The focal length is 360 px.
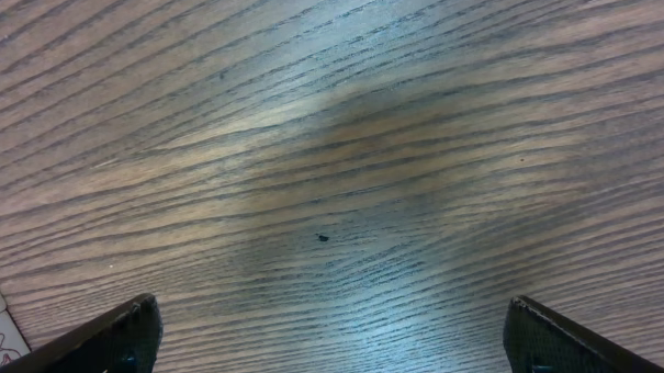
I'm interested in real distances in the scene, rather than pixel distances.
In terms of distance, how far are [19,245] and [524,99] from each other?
0.244 metres

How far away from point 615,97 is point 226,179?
16.0cm

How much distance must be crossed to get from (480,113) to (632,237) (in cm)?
8.3

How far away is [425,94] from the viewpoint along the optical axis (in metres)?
0.142

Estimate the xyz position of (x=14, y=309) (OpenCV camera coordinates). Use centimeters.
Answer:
(-16.8, 6.6, 18.7)

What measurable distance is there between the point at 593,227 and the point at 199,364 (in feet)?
0.646

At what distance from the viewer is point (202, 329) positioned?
179 millimetres

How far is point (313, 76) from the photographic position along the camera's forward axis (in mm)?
144

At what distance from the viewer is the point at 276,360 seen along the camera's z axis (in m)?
0.179

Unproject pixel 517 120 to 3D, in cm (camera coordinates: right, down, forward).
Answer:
(7.3, -2.6, 14.0)

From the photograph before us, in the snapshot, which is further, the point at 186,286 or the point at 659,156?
the point at 186,286

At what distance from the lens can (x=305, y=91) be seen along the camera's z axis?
146 millimetres

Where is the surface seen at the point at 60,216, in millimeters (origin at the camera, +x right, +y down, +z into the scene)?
(-132, 15, 171)

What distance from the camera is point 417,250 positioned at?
158mm

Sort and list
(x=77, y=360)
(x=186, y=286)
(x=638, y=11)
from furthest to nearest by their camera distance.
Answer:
1. (x=186, y=286)
2. (x=638, y=11)
3. (x=77, y=360)

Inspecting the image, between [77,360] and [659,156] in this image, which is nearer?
[77,360]

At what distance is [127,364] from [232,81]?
10.8 cm

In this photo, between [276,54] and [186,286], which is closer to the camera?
[276,54]

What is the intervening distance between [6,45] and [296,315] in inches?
6.98

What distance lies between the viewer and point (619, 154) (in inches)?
5.50

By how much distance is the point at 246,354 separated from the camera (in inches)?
7.08

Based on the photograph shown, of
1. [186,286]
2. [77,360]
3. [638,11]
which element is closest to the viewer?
[77,360]

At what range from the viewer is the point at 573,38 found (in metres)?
0.132
